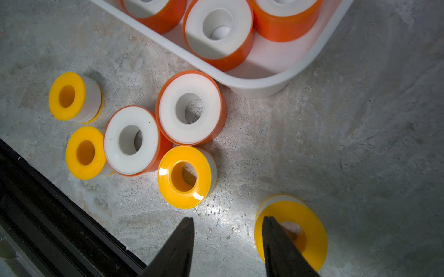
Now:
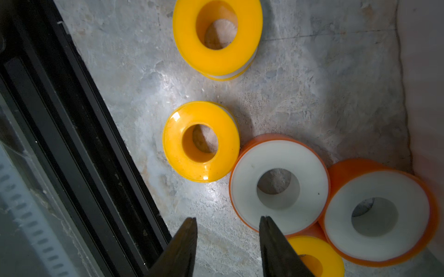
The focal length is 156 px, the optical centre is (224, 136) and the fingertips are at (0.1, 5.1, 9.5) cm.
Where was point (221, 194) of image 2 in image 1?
[131, 180]
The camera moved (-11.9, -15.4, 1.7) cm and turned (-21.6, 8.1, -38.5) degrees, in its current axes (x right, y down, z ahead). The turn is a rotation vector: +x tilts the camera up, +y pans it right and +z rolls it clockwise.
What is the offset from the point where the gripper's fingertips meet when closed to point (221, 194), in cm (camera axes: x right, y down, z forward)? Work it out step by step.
In image 1: (131, 180)
Lens distortion: small
Without the rotation = (131, 180) rotated by (21.6, -8.1, 38.5) degrees = (106, 40)
Disparity in y = 40 − 194 = -154 px
Pixels from centre = 40 − 136 = -96 px
Depth = (focal length × move down − pixels from centre × move ahead) ÷ disparity = (156 × (-15.4) − (-96) × 1.7) ÷ (-154) = (-2402.4 − (-163.2)) ÷ (-154) = -2239.2 ÷ (-154) = 14.5 cm
Right of the camera ≈ -0.3 cm
Down from the camera ≈ 4.9 cm
Offset = (right, down, depth) − fingertips = (-0.3, 4.9, 14.5) − (0.1, 5.1, 9.5) = (-0.4, -0.2, 5.0) cm
If I closed now, would that point be between the fingertips? no
